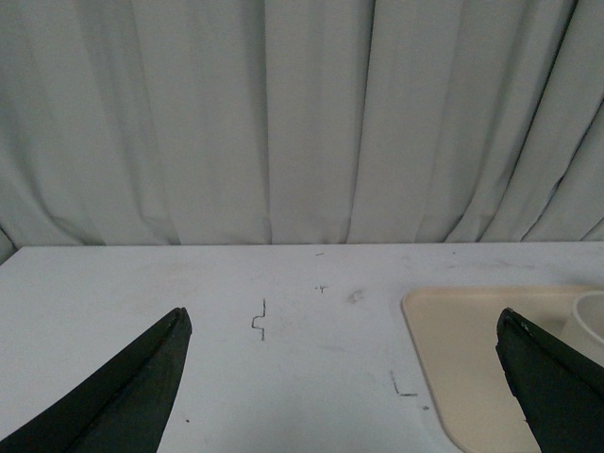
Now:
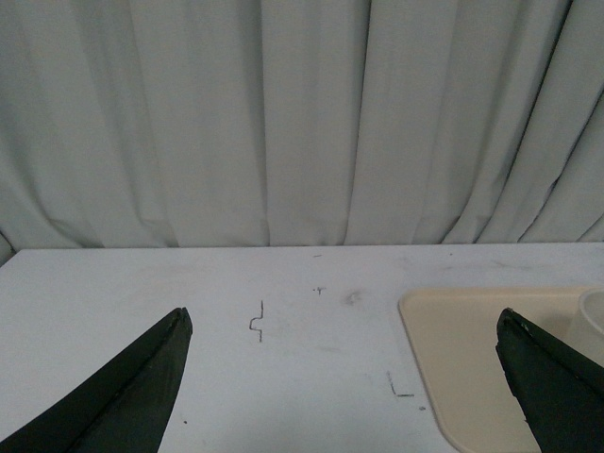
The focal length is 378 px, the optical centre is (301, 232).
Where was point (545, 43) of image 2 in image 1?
[551, 40]
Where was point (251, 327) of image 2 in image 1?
[253, 326]
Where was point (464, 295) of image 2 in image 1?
[467, 294]
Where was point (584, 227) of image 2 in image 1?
[588, 226]
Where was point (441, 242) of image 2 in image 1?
[444, 240]
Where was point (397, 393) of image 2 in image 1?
[401, 392]
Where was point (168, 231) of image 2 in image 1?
[170, 229]
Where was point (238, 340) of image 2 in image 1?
[240, 338]
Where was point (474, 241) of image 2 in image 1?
[477, 239]
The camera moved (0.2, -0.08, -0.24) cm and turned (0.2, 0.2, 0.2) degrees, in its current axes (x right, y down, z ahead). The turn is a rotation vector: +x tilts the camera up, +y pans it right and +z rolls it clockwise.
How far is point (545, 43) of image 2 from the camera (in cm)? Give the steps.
In image 1: (551, 40)
Lens distortion: small
Without the rotation = (551, 40) rotated by (-0.2, -0.2, -0.2) degrees = (548, 41)
Parallax in x = 548 − 545 = 3 px, too small to triangulate
Depth by eye ≈ 43.3 cm
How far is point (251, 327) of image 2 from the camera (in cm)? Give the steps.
In image 1: (253, 326)
Lens distortion: small
Without the rotation = (253, 326) rotated by (-0.2, -0.2, -0.2) degrees = (252, 328)
Parallax in x = 252 − 251 = 1 px, too small to triangulate
Depth by eye ≈ 45.3 cm
